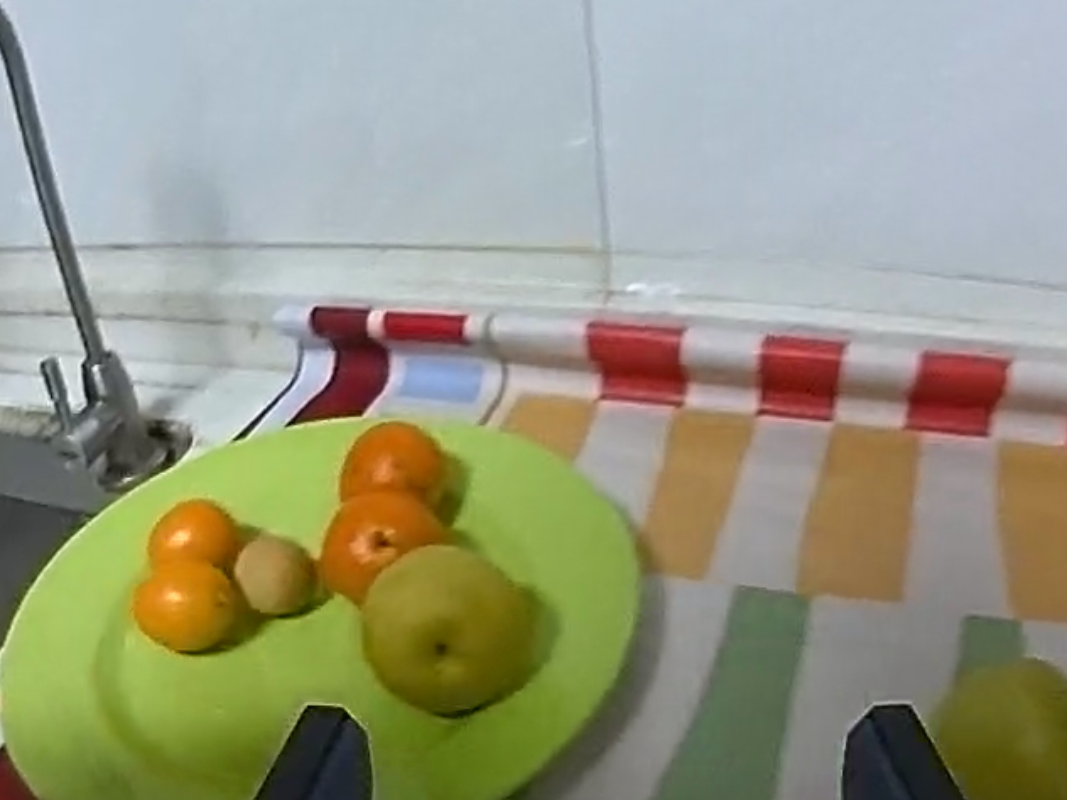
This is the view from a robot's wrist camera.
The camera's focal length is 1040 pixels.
Q1. I'd like to know the width of the large green apple at 444,621. (Unit: mm)
A1. 50

